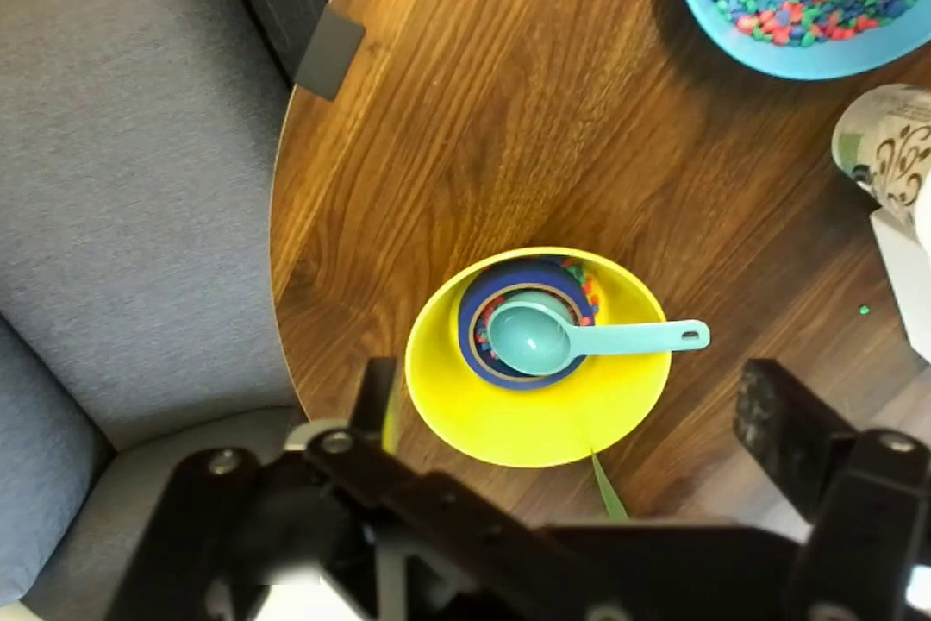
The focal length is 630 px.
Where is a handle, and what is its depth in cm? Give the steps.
Position in the image: (682, 335)
Edge pixels: (571, 342), (709, 333)
Apparent size = √((709 − 571)² + (342 − 333)²) = 138 px
Physical size ≈ 8.6 cm
Depth = focal length × physical size ÷ apparent size = 630 × 8.6 ÷ 138 = 39.3 cm
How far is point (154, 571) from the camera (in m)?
0.084
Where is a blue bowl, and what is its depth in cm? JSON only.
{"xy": [835, 59], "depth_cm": 33.8}
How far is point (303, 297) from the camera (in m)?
0.476
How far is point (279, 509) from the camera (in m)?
0.111
